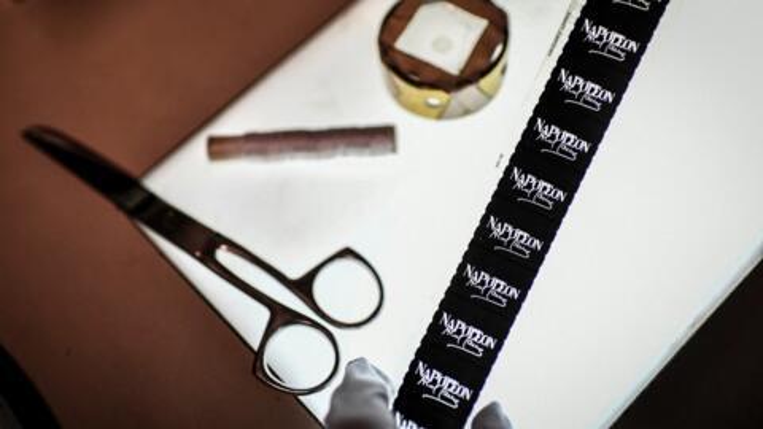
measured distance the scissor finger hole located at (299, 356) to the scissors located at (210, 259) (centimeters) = 5.7
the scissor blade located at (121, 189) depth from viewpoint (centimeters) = 53.2
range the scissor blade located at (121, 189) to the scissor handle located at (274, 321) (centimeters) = 8.7
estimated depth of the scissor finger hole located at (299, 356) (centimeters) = 53.1
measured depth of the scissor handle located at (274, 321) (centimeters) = 52.9
